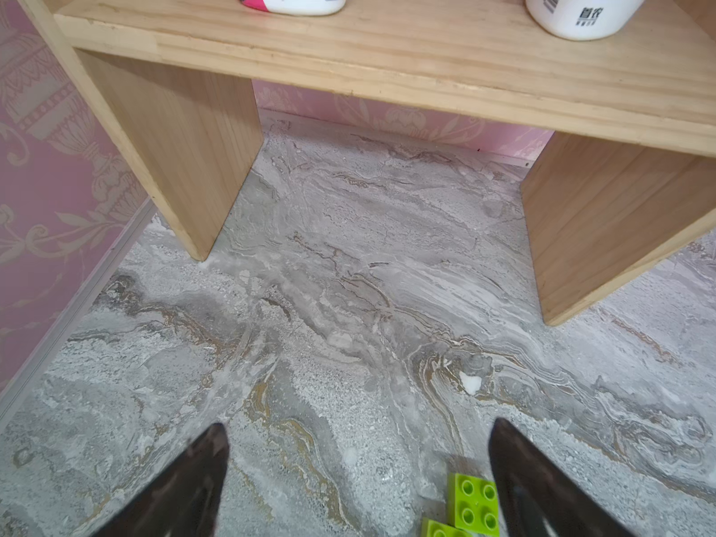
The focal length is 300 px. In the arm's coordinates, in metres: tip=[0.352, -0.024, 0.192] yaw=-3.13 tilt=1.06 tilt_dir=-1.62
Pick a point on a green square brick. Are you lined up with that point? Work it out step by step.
Green square brick: at (475, 503)
Where the gripper would land, going straight down: (338, 461)
Error right in the picture ≈ 0.101 m
Error up in the picture ≈ -0.026 m
Picture right, in the arm's axes = (cos(yaw), sin(yaw)) = (cos(-3.13), sin(-3.13)) = (-1.000, -0.012)
Picture up, in the arm's axes = (-sin(yaw), cos(yaw)) = (0.012, -1.000)
Move = error right * picture right + error up * picture up = 0.101 * (-1.000, -0.012) + (-0.026) * (0.012, -1.000) = (-0.101, 0.025) m
Goal = tip + move = (0.352, -0.024) + (-0.101, 0.025) = (0.251, 0.001) m
Length of the move = sqrt((-0.101)^2 + 0.025^2) = 0.104 m
Lined up (within 0.02 m)? 0.104 >= 0.02, so no
